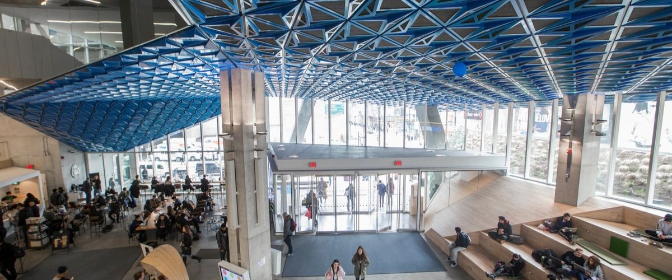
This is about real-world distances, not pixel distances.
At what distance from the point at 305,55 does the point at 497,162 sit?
1215 cm

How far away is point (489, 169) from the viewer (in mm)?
14320

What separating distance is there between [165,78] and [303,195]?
23.8 feet

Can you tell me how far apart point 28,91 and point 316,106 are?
13.7m

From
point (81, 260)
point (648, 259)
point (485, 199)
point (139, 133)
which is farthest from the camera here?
point (139, 133)

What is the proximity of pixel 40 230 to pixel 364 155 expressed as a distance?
13.3 metres

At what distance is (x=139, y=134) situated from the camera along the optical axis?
19.3 metres

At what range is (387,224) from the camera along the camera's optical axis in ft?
42.9

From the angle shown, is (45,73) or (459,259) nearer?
(45,73)

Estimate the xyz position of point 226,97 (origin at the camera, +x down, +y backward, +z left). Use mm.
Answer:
(-1204, -7895, 3076)

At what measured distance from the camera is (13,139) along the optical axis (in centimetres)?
1683

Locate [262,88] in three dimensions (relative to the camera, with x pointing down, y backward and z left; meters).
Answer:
(-1.56, -8.57, 2.23)

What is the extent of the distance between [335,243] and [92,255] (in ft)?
29.6

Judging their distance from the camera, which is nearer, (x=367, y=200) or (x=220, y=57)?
(x=220, y=57)

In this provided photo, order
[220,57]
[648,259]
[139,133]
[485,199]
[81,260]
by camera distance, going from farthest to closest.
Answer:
1. [139,133]
2. [485,199]
3. [81,260]
4. [648,259]
5. [220,57]

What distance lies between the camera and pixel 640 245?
7.99 m

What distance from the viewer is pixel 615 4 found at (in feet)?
10.8

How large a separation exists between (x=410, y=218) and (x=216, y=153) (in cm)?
1550

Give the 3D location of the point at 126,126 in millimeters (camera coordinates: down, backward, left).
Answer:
(-861, -17641, 13133)

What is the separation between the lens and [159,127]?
19.7 meters

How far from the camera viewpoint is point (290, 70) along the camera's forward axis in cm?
890

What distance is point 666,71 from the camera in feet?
23.0

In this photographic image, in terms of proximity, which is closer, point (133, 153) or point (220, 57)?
point (220, 57)
